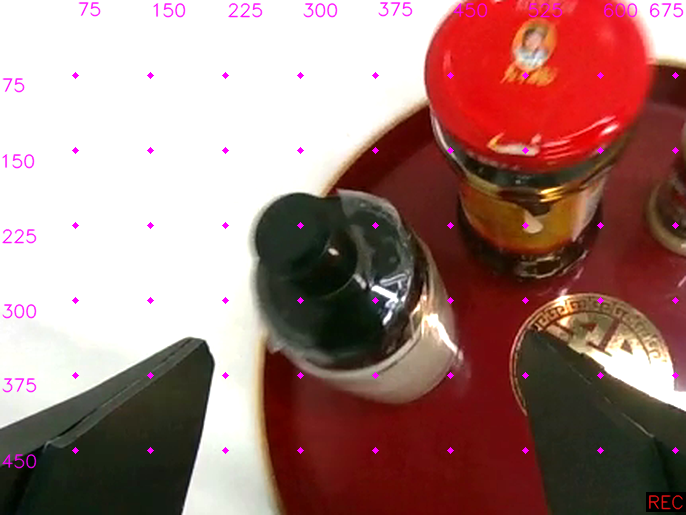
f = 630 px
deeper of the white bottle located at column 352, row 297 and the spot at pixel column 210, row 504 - The spot at pixel column 210, row 504
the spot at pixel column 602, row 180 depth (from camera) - 8.1 inches
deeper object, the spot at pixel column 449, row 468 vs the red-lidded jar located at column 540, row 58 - The spot at pixel column 449, row 468
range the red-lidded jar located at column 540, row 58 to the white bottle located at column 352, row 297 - 3.5 inches
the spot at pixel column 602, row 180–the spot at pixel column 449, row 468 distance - 5.7 inches
